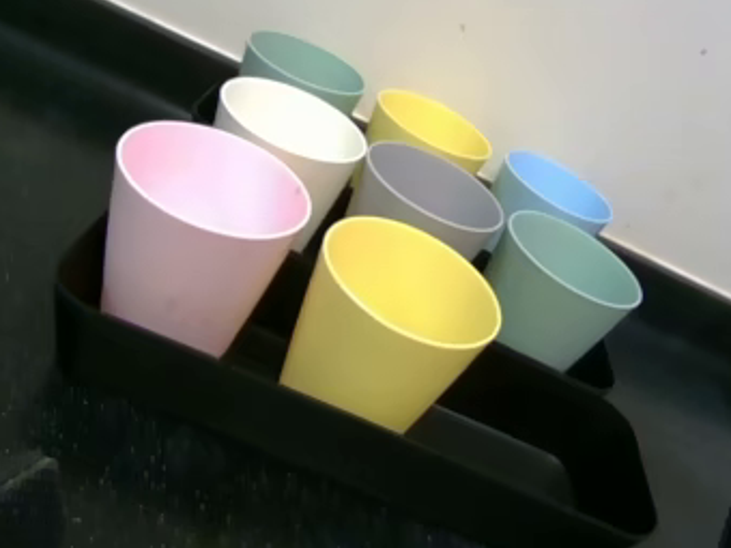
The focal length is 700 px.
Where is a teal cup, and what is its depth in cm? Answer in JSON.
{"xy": [570, 314], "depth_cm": 36.6}
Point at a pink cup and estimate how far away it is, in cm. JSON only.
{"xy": [207, 198], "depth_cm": 33.1}
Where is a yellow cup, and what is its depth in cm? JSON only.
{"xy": [383, 364], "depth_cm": 27.1}
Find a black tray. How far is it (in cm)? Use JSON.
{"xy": [540, 428], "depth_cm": 37.2}
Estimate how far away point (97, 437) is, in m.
0.268
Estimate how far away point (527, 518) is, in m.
0.292
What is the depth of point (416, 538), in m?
0.295
